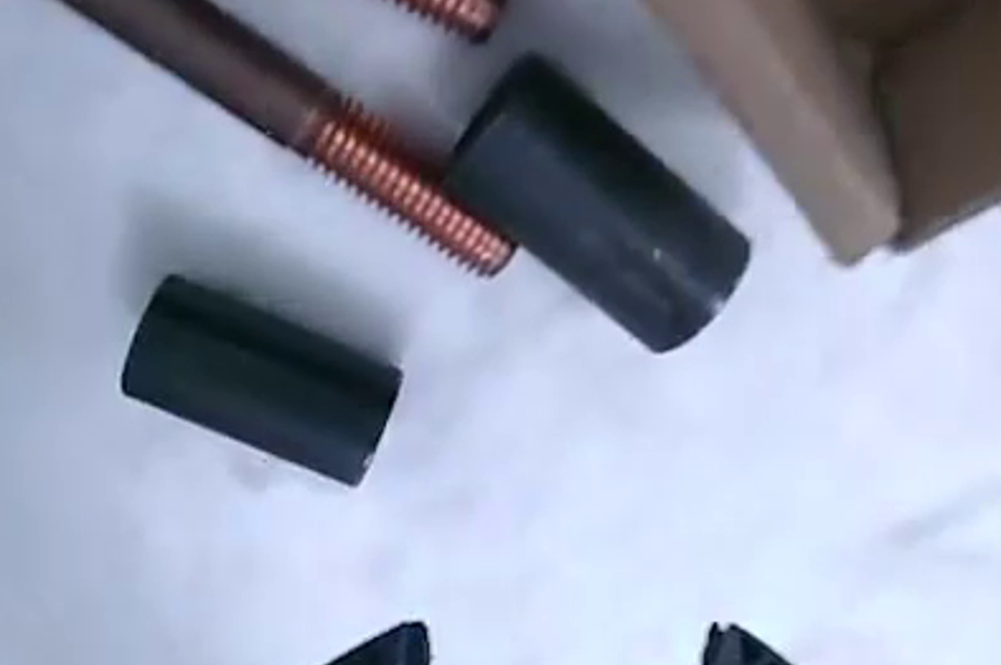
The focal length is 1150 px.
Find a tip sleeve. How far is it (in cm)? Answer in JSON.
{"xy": [598, 199], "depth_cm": 12.7}
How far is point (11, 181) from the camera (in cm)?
15.3
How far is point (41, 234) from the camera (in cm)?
15.8
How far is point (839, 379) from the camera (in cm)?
15.6
